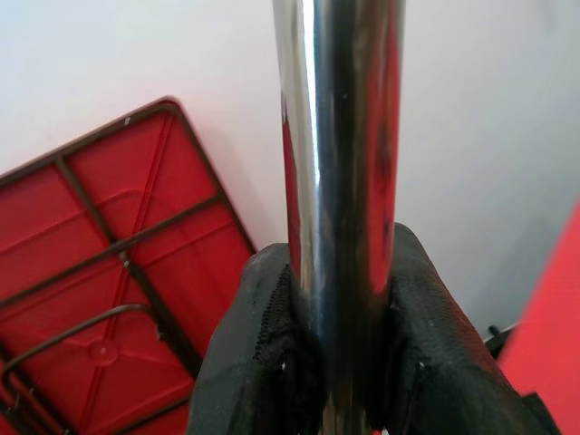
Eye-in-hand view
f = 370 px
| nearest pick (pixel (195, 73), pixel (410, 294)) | pixel (410, 294) |
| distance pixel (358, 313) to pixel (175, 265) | 32.3 inches |
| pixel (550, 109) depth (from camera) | 36.3 inches |
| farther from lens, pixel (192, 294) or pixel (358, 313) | pixel (192, 294) |
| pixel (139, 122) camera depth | 29.3 inches |
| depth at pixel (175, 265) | 32.7 inches |
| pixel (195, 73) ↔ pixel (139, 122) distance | 6.2 inches |
